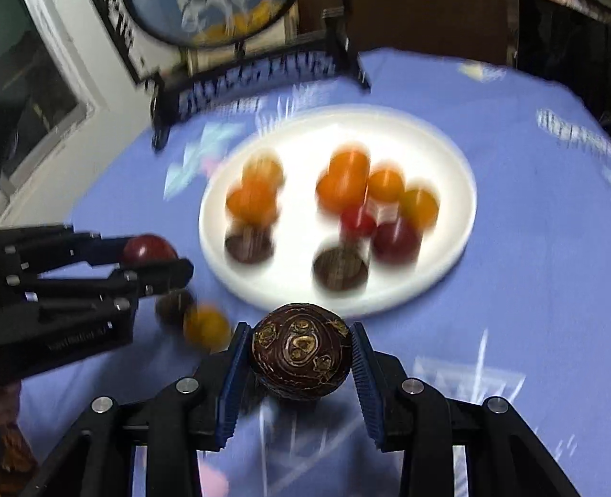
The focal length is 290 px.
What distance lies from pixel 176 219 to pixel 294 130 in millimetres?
176

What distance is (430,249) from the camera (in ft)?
0.727

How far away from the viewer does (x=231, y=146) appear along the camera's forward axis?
0.396 meters

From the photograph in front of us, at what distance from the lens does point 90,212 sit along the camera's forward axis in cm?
40.0

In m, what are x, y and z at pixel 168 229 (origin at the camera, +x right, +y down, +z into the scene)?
(-0.162, -0.023, 0.322)

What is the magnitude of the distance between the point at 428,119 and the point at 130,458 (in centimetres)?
42.4

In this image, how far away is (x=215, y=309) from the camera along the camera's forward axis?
0.705ft

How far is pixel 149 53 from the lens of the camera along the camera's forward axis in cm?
106.7

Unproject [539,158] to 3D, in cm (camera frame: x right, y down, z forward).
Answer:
(28.0, -11.0, 25.7)

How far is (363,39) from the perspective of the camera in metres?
0.924

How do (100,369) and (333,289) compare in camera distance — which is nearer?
(333,289)

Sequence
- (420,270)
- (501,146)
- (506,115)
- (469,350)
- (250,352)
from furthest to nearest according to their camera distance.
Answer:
(506,115)
(501,146)
(420,270)
(469,350)
(250,352)

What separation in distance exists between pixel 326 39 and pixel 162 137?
33.5 centimetres

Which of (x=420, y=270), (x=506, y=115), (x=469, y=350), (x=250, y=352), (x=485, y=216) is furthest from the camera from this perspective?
(x=506, y=115)

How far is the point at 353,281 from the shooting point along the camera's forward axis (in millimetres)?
202

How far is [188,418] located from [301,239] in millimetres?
207

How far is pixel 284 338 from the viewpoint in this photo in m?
0.104

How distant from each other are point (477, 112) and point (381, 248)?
0.298 m

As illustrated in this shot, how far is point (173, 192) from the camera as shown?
1.196 ft

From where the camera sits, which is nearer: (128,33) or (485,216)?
(485,216)

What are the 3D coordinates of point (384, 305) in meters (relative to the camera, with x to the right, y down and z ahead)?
(0.050, 0.036, 0.181)

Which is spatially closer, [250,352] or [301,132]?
[250,352]

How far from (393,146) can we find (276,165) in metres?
0.131
